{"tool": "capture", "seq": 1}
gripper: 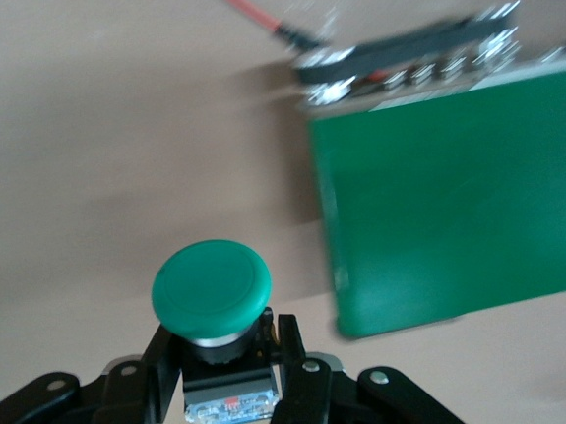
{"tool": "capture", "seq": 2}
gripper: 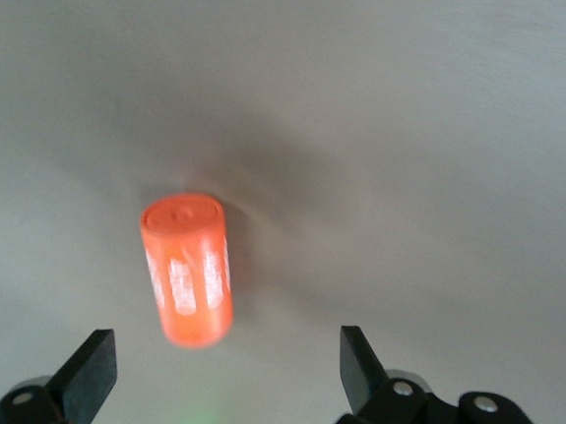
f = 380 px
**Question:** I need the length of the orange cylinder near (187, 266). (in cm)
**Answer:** about 9.3 centimeters

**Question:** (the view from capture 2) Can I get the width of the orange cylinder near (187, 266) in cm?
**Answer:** about 4.4 centimeters

